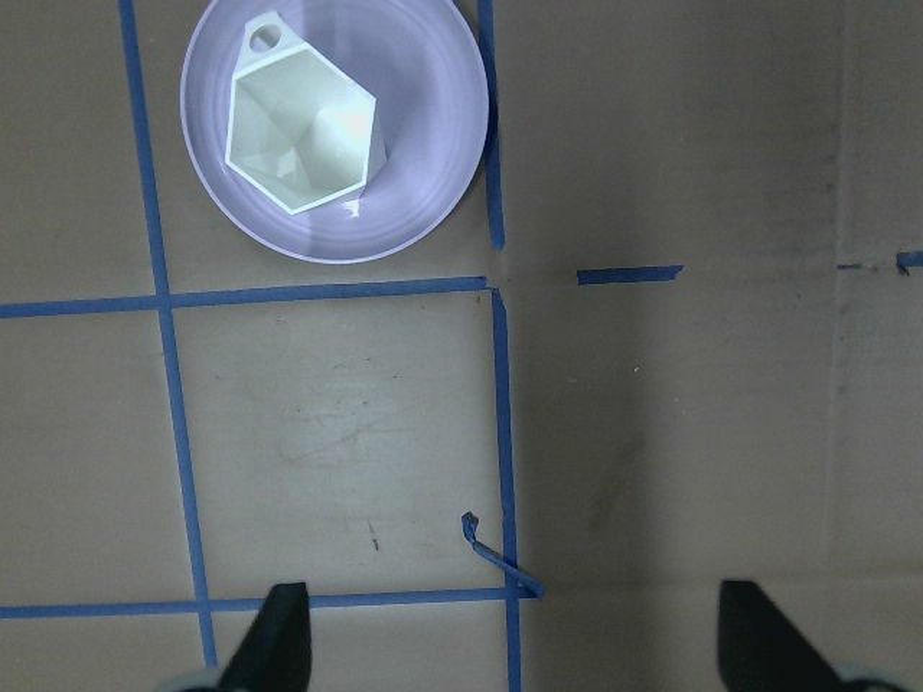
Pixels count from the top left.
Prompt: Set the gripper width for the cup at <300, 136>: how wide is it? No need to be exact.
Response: About 8 centimetres.

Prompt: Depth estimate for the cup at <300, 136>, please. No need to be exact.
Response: About 45 centimetres.

